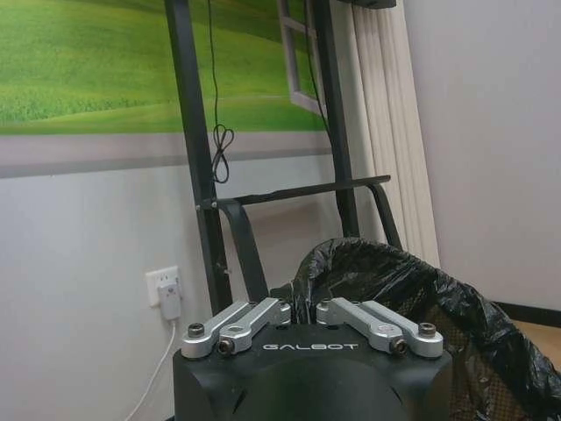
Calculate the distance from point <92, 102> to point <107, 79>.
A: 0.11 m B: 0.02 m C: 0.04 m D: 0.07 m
D
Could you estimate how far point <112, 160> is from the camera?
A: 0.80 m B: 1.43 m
A
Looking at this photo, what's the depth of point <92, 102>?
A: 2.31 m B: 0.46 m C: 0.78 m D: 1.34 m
C
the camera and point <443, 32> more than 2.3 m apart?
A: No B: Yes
A
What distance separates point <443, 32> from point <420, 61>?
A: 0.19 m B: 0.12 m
B
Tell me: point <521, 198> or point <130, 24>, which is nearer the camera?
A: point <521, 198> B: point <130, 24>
B
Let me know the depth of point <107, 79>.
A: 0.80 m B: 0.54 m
A
